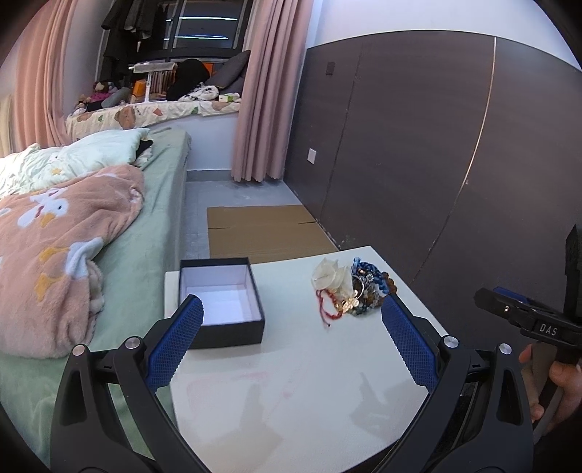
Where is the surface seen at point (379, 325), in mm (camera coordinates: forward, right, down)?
(338, 151, 157)

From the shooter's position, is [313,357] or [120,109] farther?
[120,109]

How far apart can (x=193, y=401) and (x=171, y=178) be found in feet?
2.388

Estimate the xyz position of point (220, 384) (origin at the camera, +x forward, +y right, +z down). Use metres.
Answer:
(0.221, -0.087, 0.187)

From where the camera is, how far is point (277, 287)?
0.380 metres

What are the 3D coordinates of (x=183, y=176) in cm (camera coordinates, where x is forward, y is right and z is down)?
(120.5, -64.4, -34.0)

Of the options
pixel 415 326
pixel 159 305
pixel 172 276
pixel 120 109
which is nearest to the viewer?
pixel 415 326

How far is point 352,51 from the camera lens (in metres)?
0.940

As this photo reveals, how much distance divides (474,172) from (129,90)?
269.2 centimetres

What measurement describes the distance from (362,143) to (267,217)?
0.756m

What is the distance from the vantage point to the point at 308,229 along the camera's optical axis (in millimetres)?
1408

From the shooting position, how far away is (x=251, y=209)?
1502 millimetres

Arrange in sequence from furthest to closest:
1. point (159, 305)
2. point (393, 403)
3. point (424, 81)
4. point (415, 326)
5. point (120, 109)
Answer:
point (120, 109) → point (424, 81) → point (159, 305) → point (393, 403) → point (415, 326)

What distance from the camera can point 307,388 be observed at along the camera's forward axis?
0.778 feet

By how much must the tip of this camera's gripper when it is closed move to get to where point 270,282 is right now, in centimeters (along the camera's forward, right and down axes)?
(25.7, -3.6, 5.2)

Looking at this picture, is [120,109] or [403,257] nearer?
[403,257]

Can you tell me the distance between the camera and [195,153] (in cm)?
160.8

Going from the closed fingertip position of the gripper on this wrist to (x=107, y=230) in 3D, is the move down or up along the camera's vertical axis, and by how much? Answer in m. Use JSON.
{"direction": "up", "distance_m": 0.042}

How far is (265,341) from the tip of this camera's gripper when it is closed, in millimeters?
201

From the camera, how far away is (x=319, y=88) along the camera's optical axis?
1306 mm

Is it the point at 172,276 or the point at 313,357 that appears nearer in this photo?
the point at 313,357

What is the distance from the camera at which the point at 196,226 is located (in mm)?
1246

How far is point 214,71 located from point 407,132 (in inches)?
89.12

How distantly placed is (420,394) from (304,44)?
1.982 m

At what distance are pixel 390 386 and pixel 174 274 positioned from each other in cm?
39.5

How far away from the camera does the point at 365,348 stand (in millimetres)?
299

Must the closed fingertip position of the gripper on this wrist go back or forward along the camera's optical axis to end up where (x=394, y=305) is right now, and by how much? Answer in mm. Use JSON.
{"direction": "back", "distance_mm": 36}
